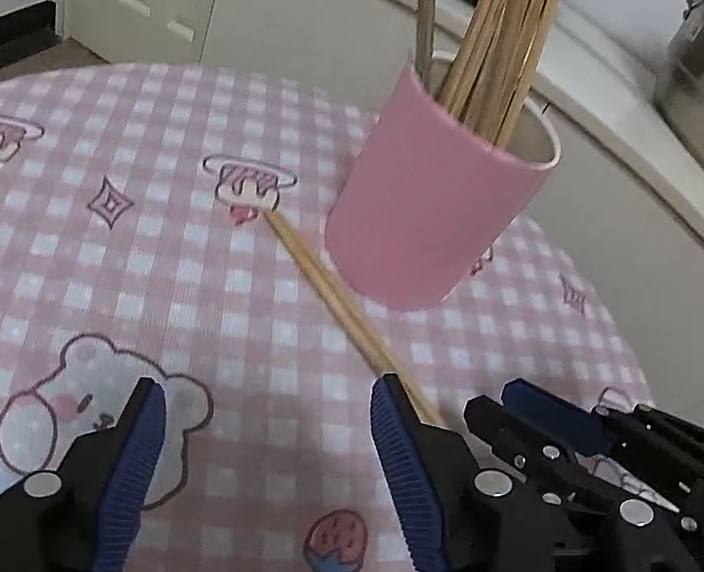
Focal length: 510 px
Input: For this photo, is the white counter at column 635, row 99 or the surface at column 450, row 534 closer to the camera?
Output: The surface at column 450, row 534.
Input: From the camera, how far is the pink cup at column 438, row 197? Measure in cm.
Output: Roughly 20.8 centimetres.
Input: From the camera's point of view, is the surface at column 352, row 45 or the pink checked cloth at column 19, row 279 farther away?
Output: The surface at column 352, row 45.
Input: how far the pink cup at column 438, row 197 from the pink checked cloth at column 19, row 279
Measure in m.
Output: Roughly 0.186 metres.
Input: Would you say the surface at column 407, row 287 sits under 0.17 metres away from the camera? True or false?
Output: False.
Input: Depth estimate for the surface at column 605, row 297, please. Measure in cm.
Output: Roughly 49.3 centimetres.
